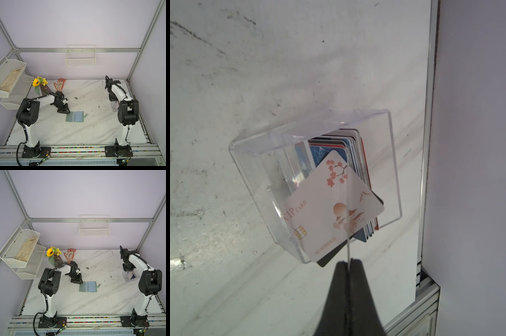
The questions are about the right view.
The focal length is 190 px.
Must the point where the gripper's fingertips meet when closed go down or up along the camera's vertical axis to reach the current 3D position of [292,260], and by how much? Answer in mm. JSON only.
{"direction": "down", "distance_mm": 49}

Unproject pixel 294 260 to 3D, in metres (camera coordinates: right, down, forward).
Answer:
(-0.049, 0.099, 0.221)

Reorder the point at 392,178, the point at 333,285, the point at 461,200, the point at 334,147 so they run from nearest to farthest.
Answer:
the point at 333,285 < the point at 334,147 < the point at 392,178 < the point at 461,200

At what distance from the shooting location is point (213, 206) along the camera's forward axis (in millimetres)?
167

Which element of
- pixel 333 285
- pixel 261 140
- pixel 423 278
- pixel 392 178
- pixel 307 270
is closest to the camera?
pixel 333 285

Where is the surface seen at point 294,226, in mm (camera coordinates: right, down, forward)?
(-37, 47, 165)

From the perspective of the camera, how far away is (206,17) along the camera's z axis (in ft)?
0.428

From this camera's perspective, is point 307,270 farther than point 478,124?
No

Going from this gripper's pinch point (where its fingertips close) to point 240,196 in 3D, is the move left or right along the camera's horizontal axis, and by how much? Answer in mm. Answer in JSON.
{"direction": "left", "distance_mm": 92}

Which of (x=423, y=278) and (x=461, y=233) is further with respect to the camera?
(x=423, y=278)

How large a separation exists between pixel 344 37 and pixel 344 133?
10.1 centimetres

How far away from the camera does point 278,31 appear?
151mm

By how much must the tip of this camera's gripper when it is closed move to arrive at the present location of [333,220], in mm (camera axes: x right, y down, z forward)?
(-8, -11, 52)

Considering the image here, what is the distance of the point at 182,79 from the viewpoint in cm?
13.4

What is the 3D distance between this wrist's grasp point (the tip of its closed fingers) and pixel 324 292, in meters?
0.194

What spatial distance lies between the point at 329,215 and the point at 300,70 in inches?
4.67

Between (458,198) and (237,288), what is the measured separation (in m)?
0.341

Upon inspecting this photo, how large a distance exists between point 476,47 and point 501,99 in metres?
0.072

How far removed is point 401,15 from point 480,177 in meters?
0.237

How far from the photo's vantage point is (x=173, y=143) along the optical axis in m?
0.142

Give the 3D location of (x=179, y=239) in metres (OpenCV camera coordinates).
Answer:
(-0.129, 0.054, 0.162)

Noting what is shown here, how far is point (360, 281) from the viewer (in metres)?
0.079

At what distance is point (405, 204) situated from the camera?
28.5 centimetres

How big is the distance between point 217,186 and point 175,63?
0.087 metres

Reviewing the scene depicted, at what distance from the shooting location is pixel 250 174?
17.2cm

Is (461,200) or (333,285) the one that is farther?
(461,200)

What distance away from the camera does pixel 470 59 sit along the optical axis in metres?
0.245
